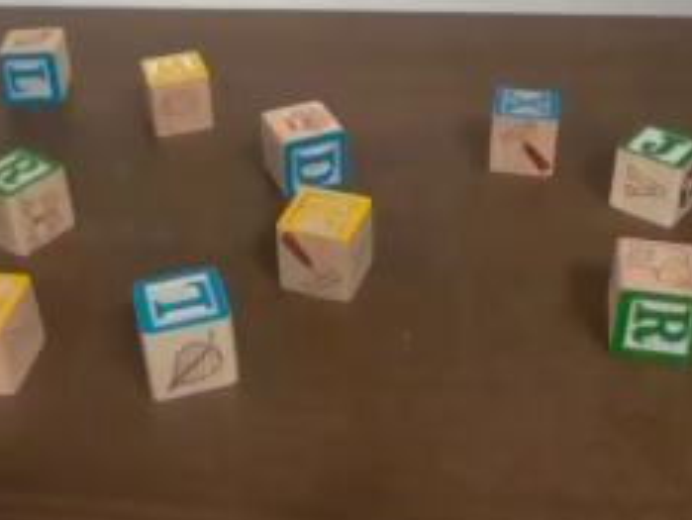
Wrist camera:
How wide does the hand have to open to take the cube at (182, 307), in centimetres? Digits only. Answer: 2.8
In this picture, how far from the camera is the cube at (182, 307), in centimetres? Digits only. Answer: 33.0
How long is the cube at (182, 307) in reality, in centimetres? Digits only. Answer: 4.0
